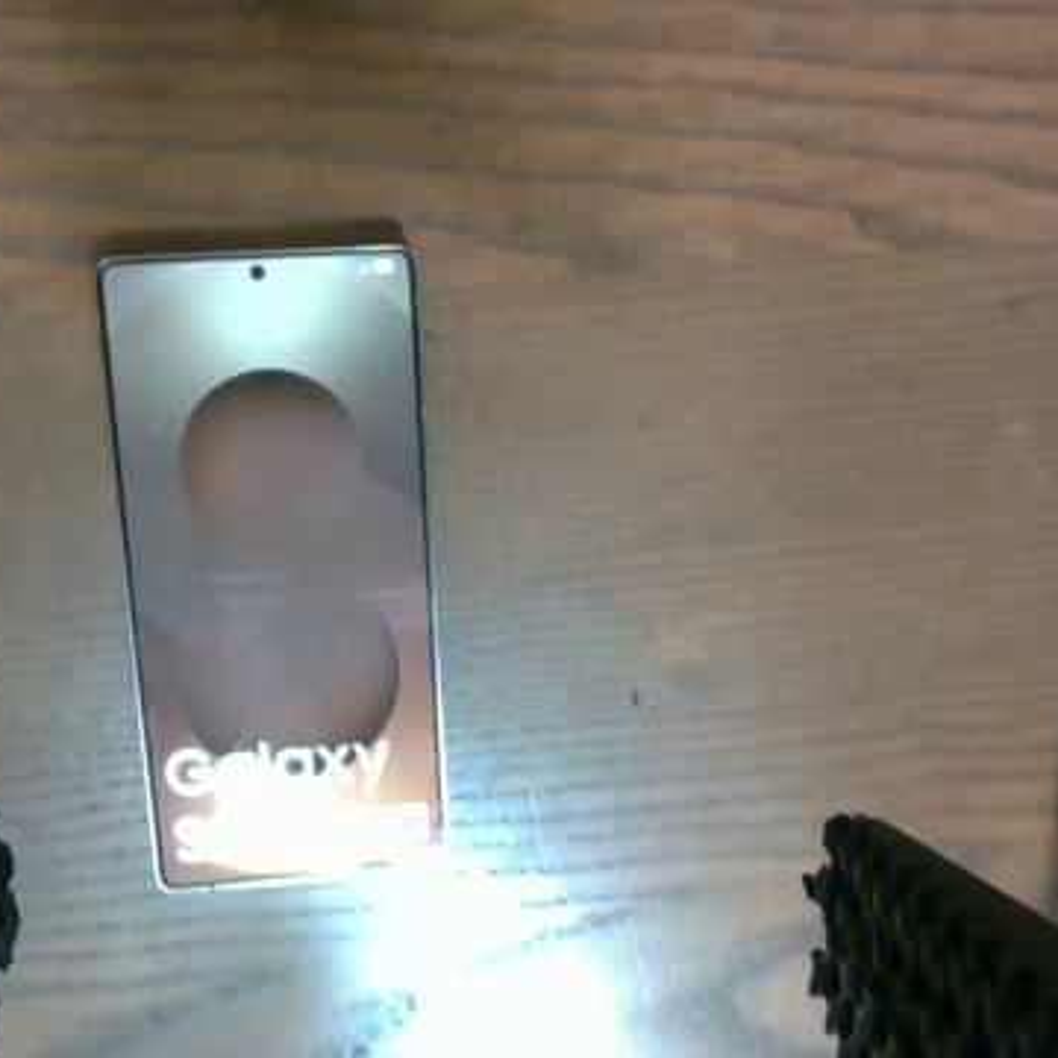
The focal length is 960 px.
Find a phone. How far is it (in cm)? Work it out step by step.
Location: (260, 318)
Opposite edges: (126, 564), (428, 545)
Apparent size = √((428 - 126)² + (564 - 545)²) = 303 px
True size ≈ 7.5 cm
Depth = focal length × true size / apparent size = 960 × 7.5 / 303 = 23.8 cm
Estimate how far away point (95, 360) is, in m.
0.23
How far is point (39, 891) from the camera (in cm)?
25.2
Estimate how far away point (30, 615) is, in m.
0.24
